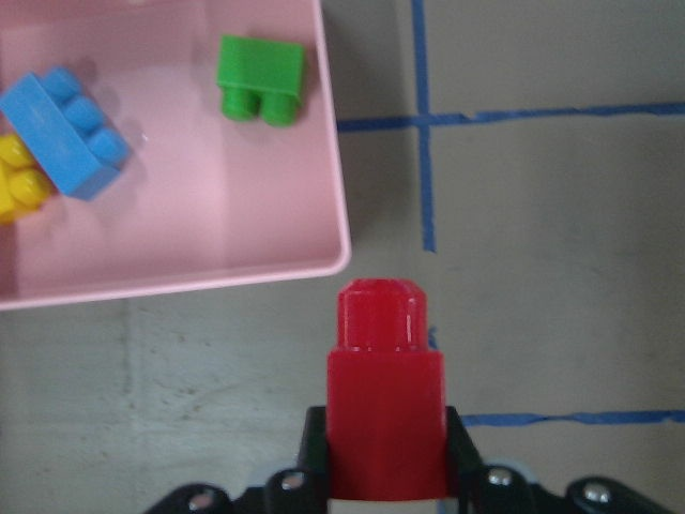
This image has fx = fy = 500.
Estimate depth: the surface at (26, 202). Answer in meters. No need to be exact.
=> 0.39 m
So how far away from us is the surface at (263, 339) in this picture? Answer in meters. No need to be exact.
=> 0.41 m
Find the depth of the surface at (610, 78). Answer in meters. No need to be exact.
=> 0.39 m
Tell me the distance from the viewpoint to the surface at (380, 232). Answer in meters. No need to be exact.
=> 0.40 m
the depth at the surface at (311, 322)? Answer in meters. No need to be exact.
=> 0.40 m
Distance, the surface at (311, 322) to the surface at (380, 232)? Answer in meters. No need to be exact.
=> 0.09 m
